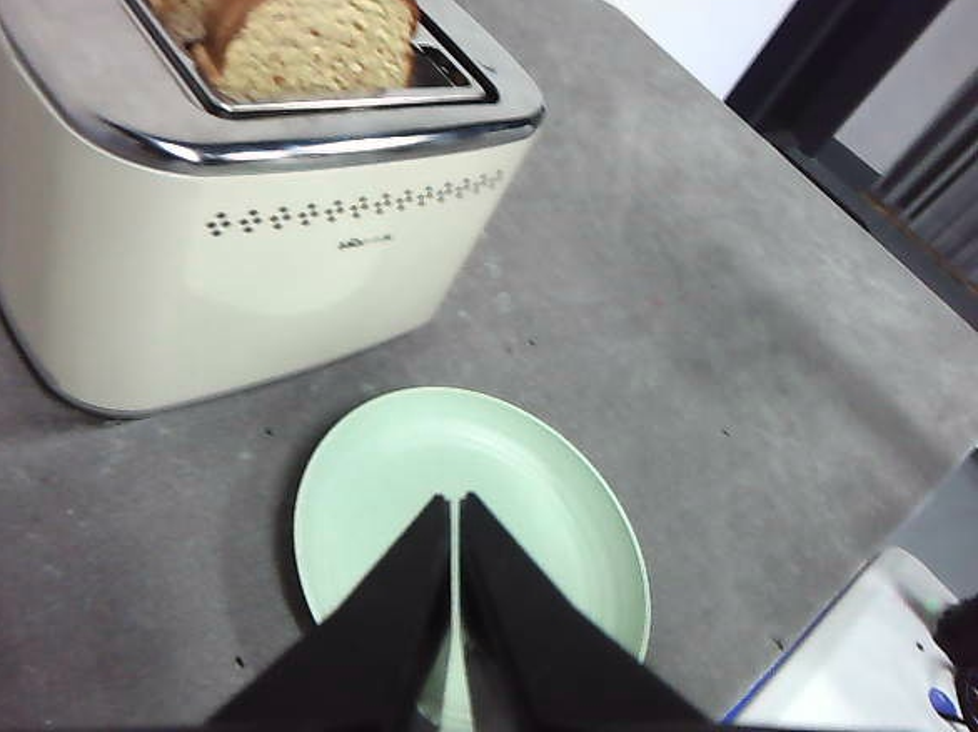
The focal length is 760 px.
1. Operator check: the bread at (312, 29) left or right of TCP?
left
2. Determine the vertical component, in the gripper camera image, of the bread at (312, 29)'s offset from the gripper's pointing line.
up: 7.9 cm
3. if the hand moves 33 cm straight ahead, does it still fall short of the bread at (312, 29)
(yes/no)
no
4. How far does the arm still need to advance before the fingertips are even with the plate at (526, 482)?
29.3 cm
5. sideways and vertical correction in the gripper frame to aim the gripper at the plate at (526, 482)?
right: 4.1 cm / down: 17.5 cm
